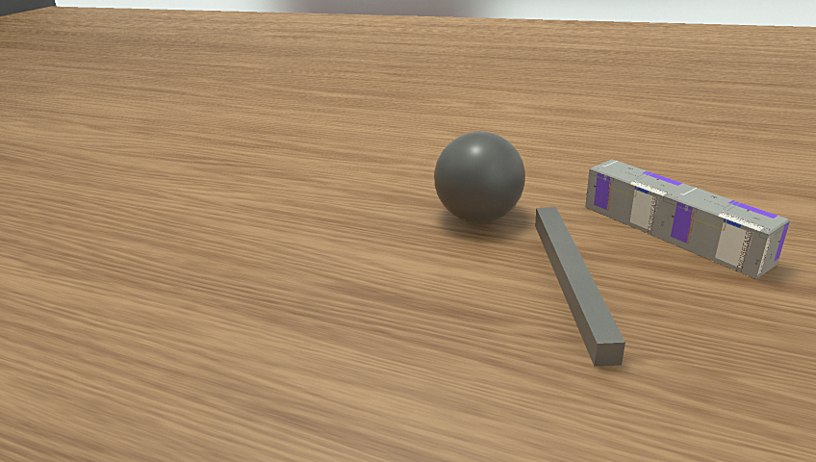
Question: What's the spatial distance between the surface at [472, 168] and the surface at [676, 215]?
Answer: 4.7 in

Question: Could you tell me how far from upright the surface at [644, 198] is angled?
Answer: 0°

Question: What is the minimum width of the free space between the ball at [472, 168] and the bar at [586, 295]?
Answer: 0.5 in

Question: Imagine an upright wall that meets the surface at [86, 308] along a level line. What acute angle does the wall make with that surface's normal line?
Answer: 0°

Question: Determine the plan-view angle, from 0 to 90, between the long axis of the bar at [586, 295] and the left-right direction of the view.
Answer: 89°

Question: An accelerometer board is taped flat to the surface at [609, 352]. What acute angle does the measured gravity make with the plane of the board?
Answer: 0°

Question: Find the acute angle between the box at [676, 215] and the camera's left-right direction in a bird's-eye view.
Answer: 53°

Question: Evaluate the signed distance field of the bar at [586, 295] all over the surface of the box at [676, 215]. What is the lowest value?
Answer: 1.3 in

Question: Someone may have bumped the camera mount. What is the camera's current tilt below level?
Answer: 29°

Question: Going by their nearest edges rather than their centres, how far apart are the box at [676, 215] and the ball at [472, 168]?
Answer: 1.7 in

